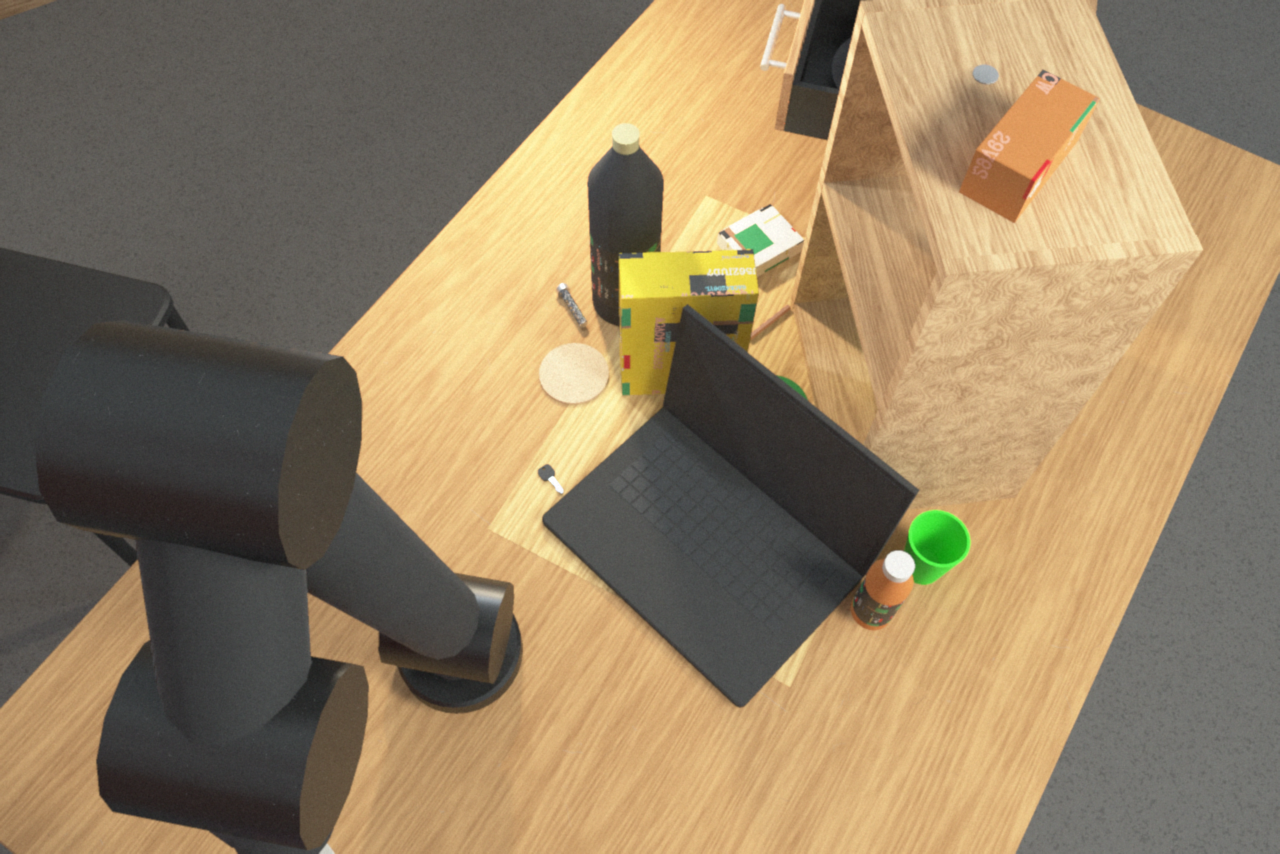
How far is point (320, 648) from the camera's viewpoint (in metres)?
1.229

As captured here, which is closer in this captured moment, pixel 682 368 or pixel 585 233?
pixel 682 368

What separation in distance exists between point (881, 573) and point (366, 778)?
23.06 inches

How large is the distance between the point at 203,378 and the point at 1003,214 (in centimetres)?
66.3

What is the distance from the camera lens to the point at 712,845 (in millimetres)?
1137

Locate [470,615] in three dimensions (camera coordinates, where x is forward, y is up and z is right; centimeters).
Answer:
(103.9, -17.9, -16.1)

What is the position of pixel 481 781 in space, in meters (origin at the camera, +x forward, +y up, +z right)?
(1.164, -0.376, -0.168)

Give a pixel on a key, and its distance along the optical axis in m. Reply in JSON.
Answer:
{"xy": [549, 476], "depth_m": 1.328}

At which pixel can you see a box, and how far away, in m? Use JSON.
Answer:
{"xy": [1028, 145], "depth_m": 0.876}

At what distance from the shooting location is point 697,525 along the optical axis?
4.239ft

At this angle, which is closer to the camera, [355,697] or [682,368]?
[355,697]

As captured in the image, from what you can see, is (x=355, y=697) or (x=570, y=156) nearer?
(x=355, y=697)

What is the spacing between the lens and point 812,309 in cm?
143.4

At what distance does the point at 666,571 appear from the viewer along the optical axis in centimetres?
126.5

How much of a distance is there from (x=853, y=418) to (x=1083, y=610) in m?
0.345

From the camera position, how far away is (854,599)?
1239mm

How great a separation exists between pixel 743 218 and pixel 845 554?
1.626 feet

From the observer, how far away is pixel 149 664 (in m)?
0.606

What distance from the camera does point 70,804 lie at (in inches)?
45.17
